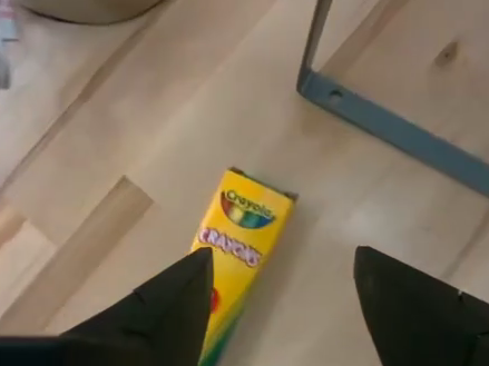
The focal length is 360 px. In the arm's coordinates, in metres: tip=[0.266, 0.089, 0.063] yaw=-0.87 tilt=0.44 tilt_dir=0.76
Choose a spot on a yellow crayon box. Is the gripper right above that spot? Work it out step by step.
Yellow crayon box: at (248, 209)
Where the gripper would land: (278, 247)
Gap right in the image ≈ -0.014 m
Gap up in the image ≈ 0.019 m
Image right, in the arm's axes = (cos(yaw), sin(yaw)) = (cos(-0.87), sin(-0.87)) = (0.645, -0.764)
Image up, in the arm's axes = (-sin(yaw), cos(yaw)) = (0.764, 0.645)
Move = gap right · image right + gap up · image up = -0.014 · (0.645, -0.764) + 0.019 · (0.764, 0.645) = (0.005, 0.023) m
New position = tip + move = (0.266, 0.089) + (0.005, 0.023) = (0.271, 0.112) m
Length of the move = √(0.005² + 0.023²) = 0.024 m
Lined up (within 0.02 m)? 0.024 ≥ 0.02, so no
